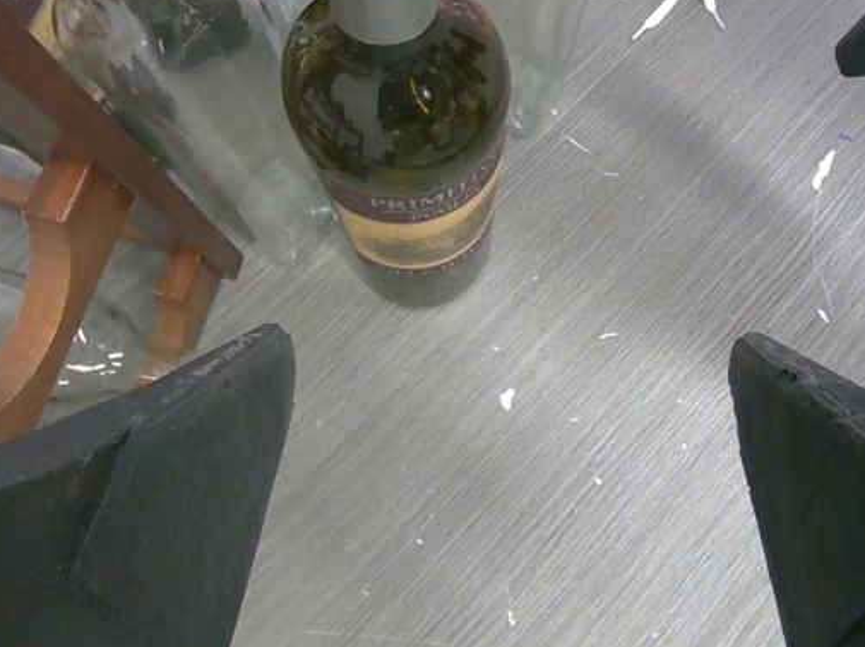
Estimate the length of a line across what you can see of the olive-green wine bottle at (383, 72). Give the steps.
True size ≈ 6.9 cm
Endpoints: (283, 72), (507, 72)
Size in the image = 507 - 283 = 224 px
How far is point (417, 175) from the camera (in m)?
0.234
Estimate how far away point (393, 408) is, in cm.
38.6
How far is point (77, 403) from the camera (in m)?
0.332
